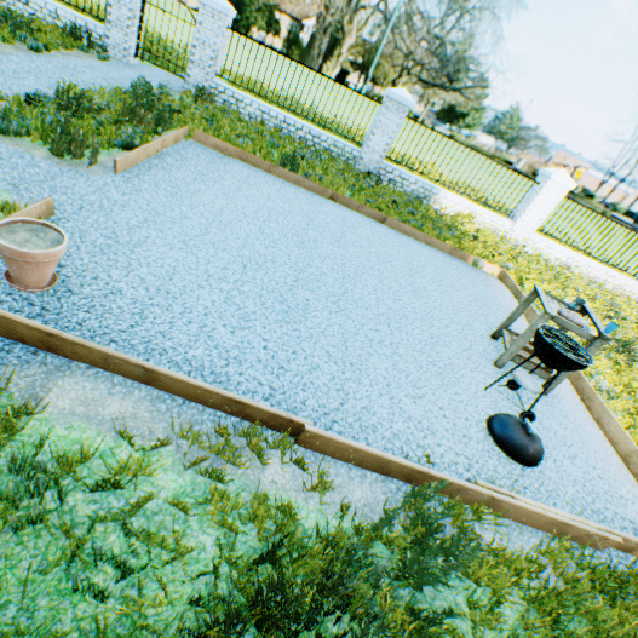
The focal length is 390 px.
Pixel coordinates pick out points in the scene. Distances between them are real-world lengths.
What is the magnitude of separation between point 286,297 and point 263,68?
87.3ft

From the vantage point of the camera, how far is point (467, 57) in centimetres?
5552

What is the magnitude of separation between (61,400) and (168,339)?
3.14 feet

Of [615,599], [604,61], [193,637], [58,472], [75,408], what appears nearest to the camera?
[193,637]

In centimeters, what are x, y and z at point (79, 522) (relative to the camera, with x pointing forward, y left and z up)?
(214, 139, -118)

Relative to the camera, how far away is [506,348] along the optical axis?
5.59 meters

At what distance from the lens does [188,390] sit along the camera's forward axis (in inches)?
115

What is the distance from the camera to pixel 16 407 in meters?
2.44

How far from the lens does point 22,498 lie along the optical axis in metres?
2.07

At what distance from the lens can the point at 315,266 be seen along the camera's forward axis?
555cm

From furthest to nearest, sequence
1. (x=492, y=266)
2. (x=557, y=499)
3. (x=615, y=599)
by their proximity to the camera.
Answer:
(x=492, y=266) > (x=557, y=499) > (x=615, y=599)

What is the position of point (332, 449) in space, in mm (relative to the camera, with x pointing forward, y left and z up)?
(3161, -99, -1070)

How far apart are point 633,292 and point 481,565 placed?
15.3 meters

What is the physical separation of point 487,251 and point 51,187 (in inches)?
376

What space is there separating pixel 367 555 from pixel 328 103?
27.1m

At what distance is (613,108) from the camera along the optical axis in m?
52.5

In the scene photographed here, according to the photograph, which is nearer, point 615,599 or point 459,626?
point 459,626

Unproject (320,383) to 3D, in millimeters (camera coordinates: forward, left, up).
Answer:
(3718, -1, -619)

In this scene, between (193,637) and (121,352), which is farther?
(121,352)

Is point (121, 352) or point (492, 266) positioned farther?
point (492, 266)

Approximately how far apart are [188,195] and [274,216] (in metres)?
1.39

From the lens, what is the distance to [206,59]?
1096 cm

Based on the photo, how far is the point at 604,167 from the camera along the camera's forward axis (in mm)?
55181
